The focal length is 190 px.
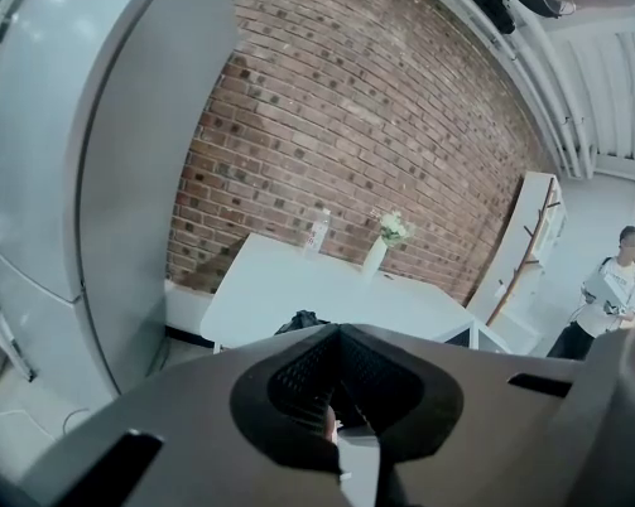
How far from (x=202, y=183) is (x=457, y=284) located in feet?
5.813

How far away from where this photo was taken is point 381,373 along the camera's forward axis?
0.075 metres

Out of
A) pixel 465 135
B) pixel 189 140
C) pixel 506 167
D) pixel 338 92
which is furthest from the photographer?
pixel 506 167

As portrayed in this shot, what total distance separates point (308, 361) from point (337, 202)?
825 mm

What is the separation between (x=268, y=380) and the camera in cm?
6.1

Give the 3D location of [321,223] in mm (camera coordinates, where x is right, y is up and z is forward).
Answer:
(14, 118, 754)

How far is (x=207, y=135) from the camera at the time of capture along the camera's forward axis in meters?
0.636

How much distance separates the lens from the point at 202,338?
964 millimetres

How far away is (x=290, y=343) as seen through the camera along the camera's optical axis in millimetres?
90

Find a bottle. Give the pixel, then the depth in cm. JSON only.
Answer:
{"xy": [318, 230], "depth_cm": 75.6}

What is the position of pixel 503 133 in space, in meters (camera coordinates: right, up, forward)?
(1.343, 0.855, 0.853)

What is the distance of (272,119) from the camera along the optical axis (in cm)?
65.8

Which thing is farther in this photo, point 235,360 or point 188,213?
point 188,213

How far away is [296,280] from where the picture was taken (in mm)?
616

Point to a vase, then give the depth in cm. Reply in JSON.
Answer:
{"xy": [381, 242], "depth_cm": 81.1}

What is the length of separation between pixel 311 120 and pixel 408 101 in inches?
20.08

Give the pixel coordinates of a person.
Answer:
[612,295]

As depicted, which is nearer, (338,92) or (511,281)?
(338,92)

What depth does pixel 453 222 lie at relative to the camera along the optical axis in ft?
3.420

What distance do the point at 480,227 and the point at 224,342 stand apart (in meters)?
1.618
